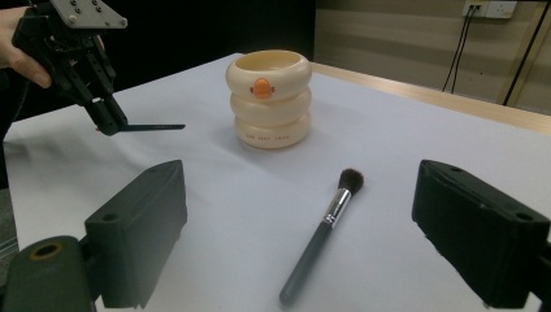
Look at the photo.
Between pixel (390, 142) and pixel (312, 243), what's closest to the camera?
Pixel (312, 243), by the look of it.
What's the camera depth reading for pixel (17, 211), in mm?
Approximately 295 mm.
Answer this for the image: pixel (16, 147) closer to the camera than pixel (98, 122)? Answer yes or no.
No.
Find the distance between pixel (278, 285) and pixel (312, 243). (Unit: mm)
Roughly 41 mm in a straight line.
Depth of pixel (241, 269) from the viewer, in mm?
222 mm.
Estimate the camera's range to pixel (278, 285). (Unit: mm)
The camera is 209 mm from pixel (278, 285).
